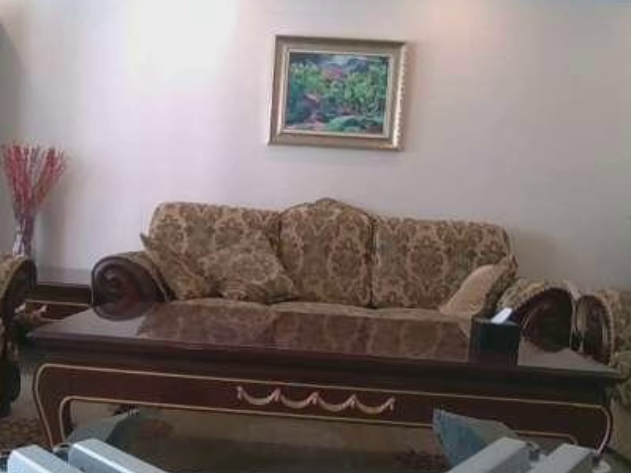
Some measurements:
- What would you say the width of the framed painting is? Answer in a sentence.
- Width-wise, the framed painting comes in at 0.781 metres.
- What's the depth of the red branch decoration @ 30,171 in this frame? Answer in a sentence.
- The z-distance from the camera to the red branch decoration @ 30,171 is 3.803 metres.
